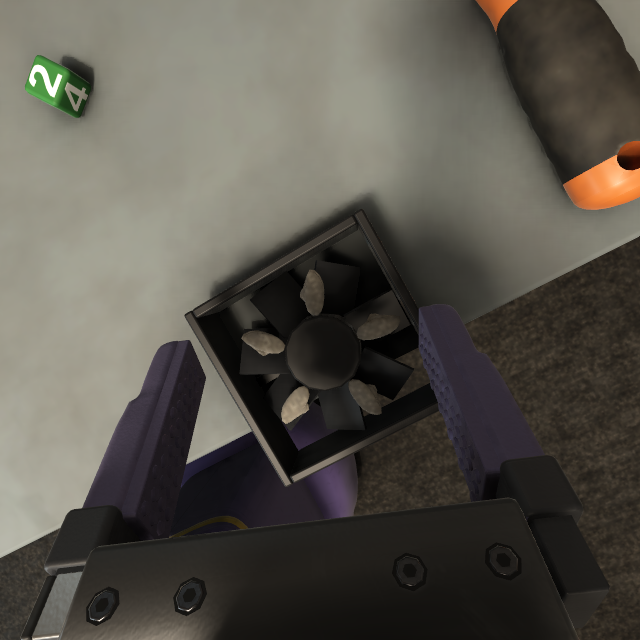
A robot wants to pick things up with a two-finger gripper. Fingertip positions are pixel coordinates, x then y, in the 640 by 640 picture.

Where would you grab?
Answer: [[14, 123], [126, 67]]

